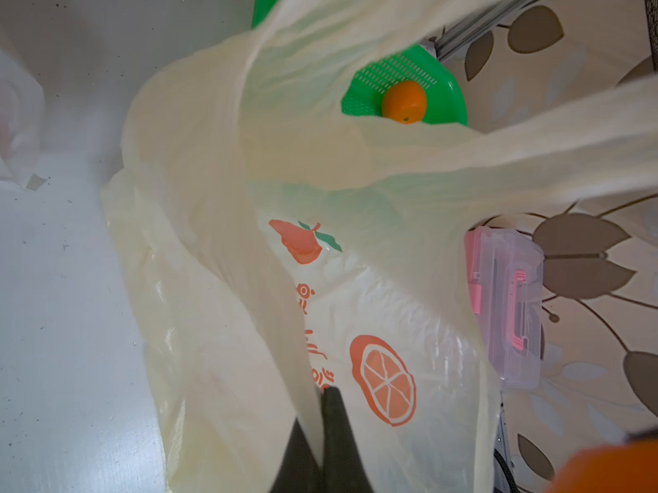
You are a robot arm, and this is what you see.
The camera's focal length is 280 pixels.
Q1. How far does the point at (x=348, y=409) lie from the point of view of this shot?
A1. about 15.1 cm

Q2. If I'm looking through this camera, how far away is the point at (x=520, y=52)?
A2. about 55.1 cm

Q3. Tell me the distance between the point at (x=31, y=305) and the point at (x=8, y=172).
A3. about 12.1 cm

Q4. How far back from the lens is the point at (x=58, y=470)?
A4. about 25.2 cm

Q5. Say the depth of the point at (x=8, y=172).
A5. about 19.9 cm

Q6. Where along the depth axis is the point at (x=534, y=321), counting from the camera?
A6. about 50.3 cm

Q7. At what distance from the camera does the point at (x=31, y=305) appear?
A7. about 24.9 cm

